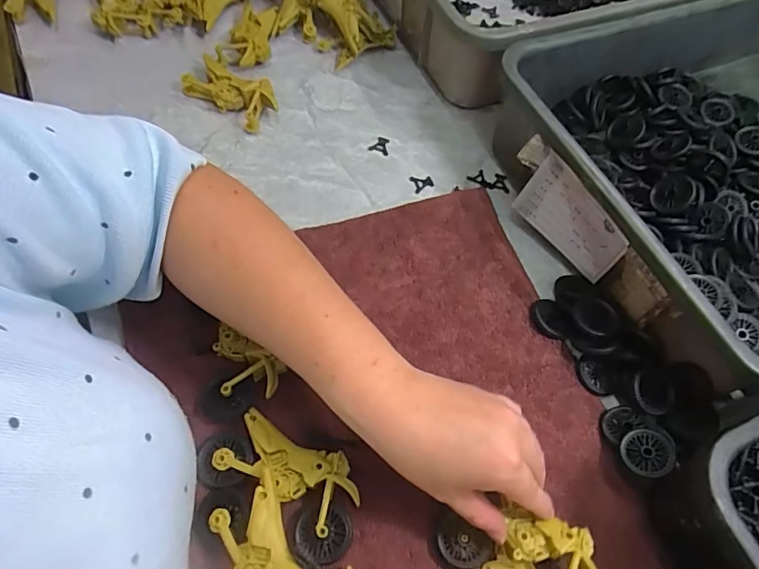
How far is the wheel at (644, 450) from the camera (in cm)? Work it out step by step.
Opposite edges: (619, 452), (676, 452)
Physical size ≈ 4.2 cm
Apparent size = 676 - 619 = 57 px
Focal length ≈ 490 px
Depth = focal length · physical size / apparent size = 490 · 4.2 / 57 = 36.1 cm
